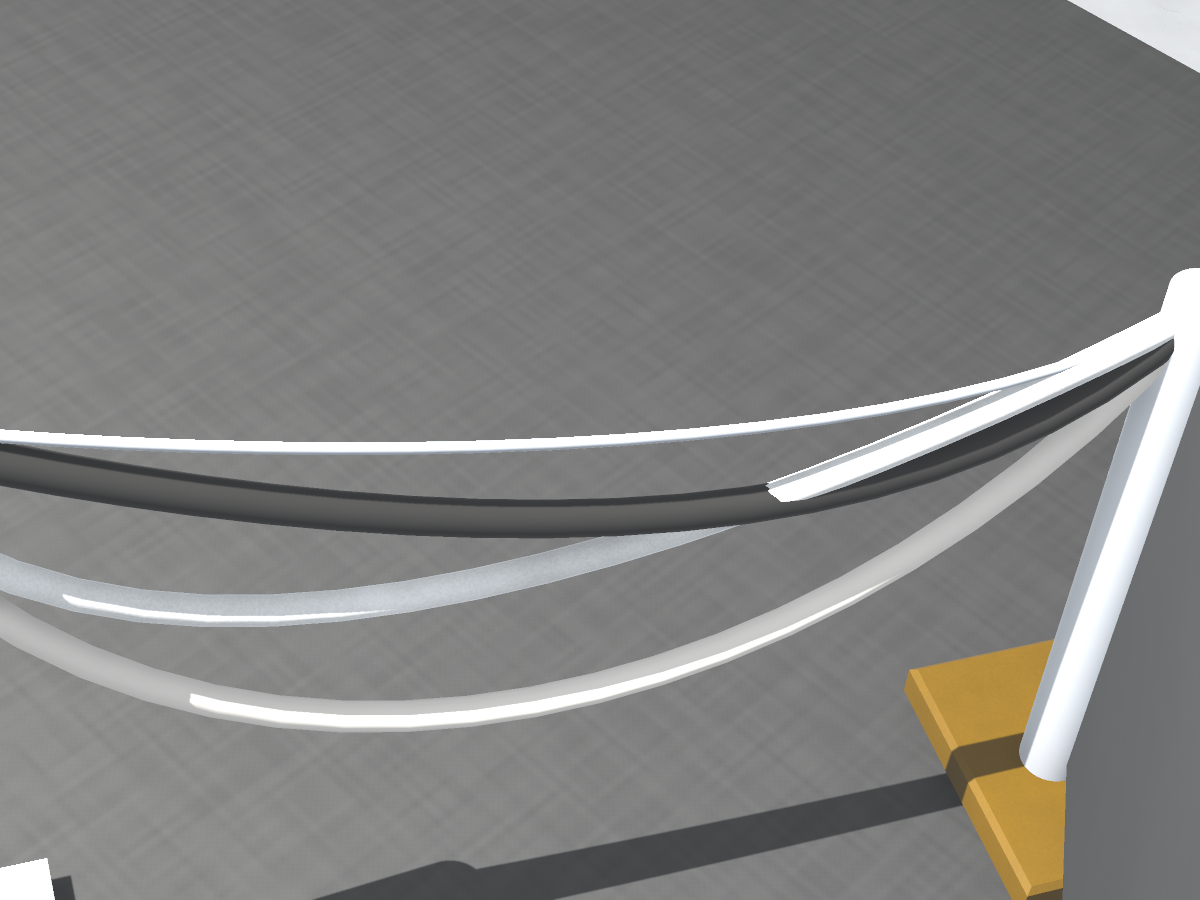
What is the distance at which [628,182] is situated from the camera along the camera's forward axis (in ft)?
3.236

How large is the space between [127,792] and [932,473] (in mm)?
289

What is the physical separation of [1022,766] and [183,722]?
0.278 metres

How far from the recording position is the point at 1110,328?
94.1 cm

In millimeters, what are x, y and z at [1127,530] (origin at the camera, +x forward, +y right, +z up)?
(672, 154, -23)

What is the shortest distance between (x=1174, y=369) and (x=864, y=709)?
20.8 cm

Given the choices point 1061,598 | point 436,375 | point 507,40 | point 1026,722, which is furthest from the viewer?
point 507,40

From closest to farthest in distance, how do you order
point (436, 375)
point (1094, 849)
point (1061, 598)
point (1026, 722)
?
point (1094, 849), point (1026, 722), point (1061, 598), point (436, 375)

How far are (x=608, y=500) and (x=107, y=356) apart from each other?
1.132ft

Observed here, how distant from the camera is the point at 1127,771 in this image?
0.553m

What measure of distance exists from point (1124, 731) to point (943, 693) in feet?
0.705

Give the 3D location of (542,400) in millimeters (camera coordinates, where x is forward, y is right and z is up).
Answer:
(888, -22, 19)

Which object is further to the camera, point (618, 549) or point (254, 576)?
point (254, 576)

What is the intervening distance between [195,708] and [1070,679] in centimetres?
27.9

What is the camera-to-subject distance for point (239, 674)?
78.4 centimetres

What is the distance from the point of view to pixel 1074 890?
1.967ft

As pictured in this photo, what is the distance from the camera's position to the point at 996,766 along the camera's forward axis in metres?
0.760

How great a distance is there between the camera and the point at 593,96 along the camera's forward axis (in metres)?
1.028

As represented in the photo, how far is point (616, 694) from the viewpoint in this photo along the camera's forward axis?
65.8 centimetres

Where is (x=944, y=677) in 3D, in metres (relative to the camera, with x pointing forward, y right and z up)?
(0.785, 0.117, -0.077)

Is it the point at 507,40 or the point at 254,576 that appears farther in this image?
the point at 507,40

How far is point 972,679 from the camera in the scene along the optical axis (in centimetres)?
78.5
